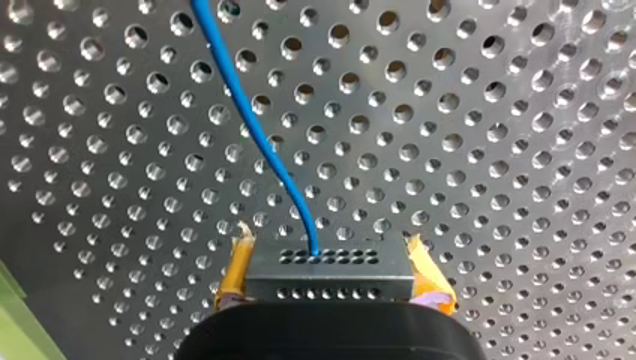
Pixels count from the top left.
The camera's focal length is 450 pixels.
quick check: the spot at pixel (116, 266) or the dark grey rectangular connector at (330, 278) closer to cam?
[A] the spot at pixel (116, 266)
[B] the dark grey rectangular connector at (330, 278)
[B] the dark grey rectangular connector at (330, 278)
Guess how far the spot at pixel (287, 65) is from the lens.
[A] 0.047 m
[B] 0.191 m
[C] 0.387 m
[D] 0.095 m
[B] 0.191 m
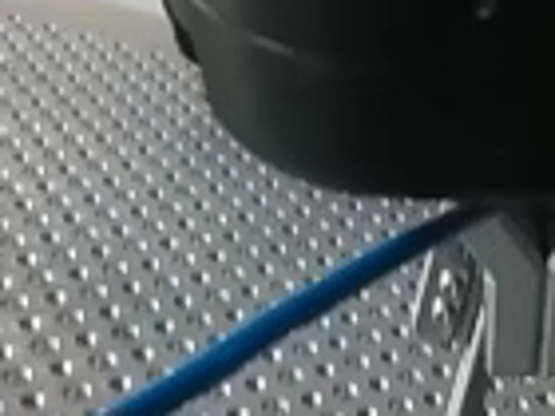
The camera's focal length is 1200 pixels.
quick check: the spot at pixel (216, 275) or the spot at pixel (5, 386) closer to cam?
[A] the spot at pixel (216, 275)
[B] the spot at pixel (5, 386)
[B] the spot at pixel (5, 386)
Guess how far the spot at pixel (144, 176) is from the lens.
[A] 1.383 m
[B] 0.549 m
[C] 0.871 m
[B] 0.549 m
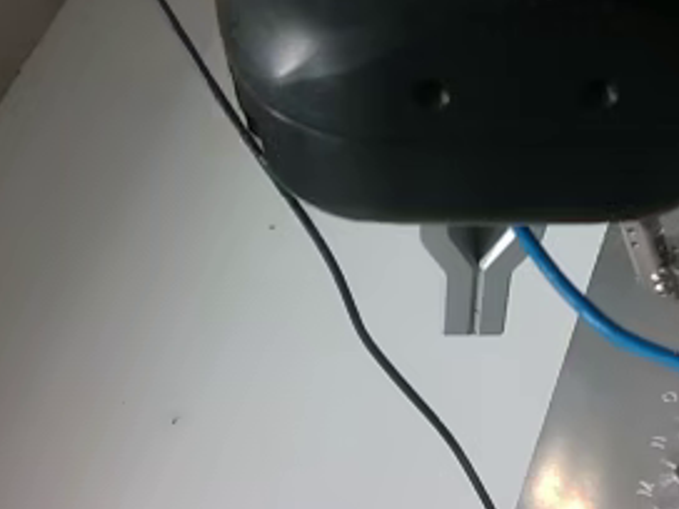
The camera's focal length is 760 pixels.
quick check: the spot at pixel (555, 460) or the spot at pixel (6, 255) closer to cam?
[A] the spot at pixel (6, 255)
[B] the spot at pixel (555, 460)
[B] the spot at pixel (555, 460)
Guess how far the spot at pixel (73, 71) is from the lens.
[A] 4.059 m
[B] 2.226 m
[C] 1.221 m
[B] 2.226 m
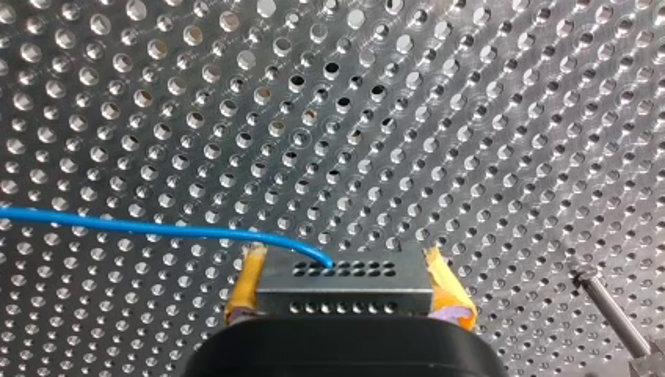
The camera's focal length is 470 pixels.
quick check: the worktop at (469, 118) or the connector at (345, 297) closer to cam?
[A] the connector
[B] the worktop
[A] the connector
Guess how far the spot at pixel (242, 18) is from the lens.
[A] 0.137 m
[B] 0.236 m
[B] 0.236 m
